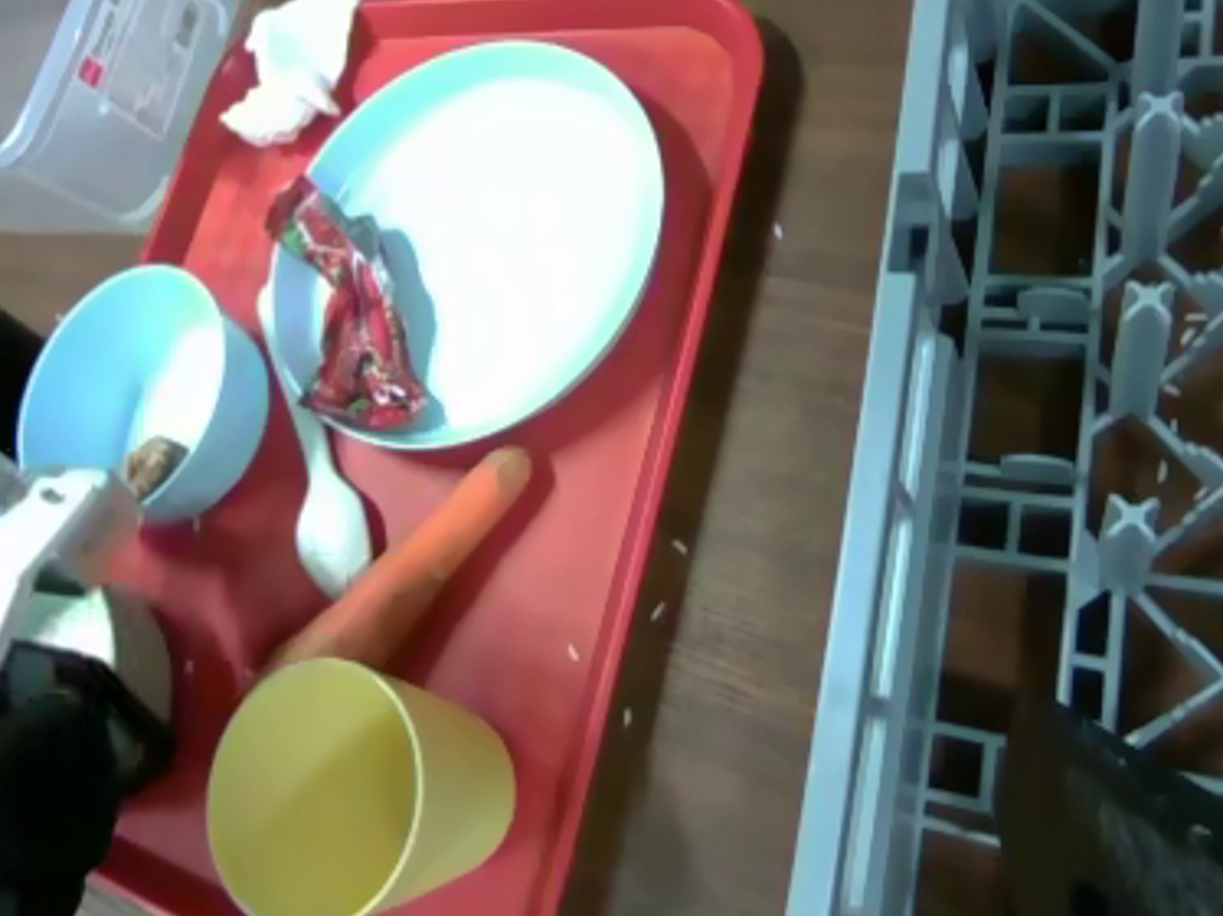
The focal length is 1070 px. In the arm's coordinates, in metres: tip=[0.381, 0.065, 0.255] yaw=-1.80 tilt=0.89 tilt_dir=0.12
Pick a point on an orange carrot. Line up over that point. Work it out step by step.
Orange carrot: at (364, 626)
Spot straight below the gripper: (840, 777)
Gap right in the image ≈ -0.179 m
Gap up in the image ≈ 0.054 m
Image right, in the arm's axes = (cos(yaw), sin(yaw)) = (cos(-1.80), sin(-1.80)) = (-0.227, -0.974)
Image up, in the arm's axes = (-sin(yaw), cos(yaw)) = (0.974, -0.227)
Move = gap right × image right + gap up × image up = -0.179 × (-0.227, -0.974) + 0.054 × (0.974, -0.227) = (0.093, 0.162) m
Goal = tip + move = (0.381, 0.065) + (0.093, 0.162) = (0.474, 0.227) m
Distance to move = √(0.093² + 0.162²) = 0.187 m
Lined up to begin with (within 0.02 m)? 0.187 ≥ 0.02, so no
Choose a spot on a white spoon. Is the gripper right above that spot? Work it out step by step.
White spoon: at (335, 544)
Spot straight below the gripper: (840, 777)
Gap right in the image ≈ -0.205 m
Gap up in the image ≈ 0.090 m
Image right, in the arm's axes = (cos(yaw), sin(yaw)) = (cos(-1.80), sin(-1.80)) = (-0.227, -0.974)
Image up, in the arm's axes = (-sin(yaw), cos(yaw)) = (0.974, -0.227)
Move = gap right × image right + gap up × image up = -0.205 × (-0.227, -0.974) + 0.090 × (0.974, -0.227) = (0.134, 0.179) m
Goal = tip + move = (0.381, 0.065) + (0.134, 0.179) = (0.515, 0.244) m
Distance to move = √(0.134² + 0.179²) = 0.224 m
Lined up (within 0.02 m)? 0.224 ≥ 0.02, so no
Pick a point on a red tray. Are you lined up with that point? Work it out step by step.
Red tray: at (537, 600)
Spot straight below the gripper: (840, 777)
Gap right in the image ≈ -0.117 m
Gap up in the image ≈ 0.063 m
Image right, in the arm's axes = (cos(yaw), sin(yaw)) = (cos(-1.80), sin(-1.80)) = (-0.227, -0.974)
Image up, in the arm's axes = (-sin(yaw), cos(yaw)) = (0.974, -0.227)
Move = gap right × image right + gap up × image up = -0.117 × (-0.227, -0.974) + 0.063 × (0.974, -0.227) = (0.088, 0.100) m
Goal = tip + move = (0.381, 0.065) + (0.088, 0.100) = (0.469, 0.165) m
Distance to move = √(0.088² + 0.100²) = 0.133 m
Lined up (within 0.02 m)? 0.133 ≥ 0.02, so no
